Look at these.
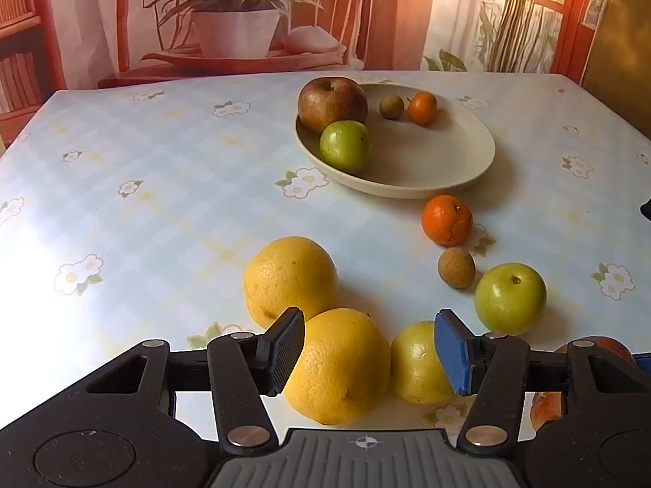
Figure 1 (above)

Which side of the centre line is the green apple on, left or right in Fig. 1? right
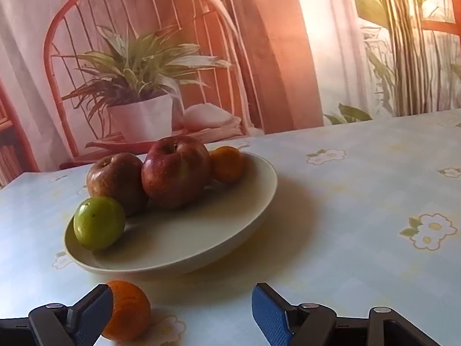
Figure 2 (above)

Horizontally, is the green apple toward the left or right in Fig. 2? left
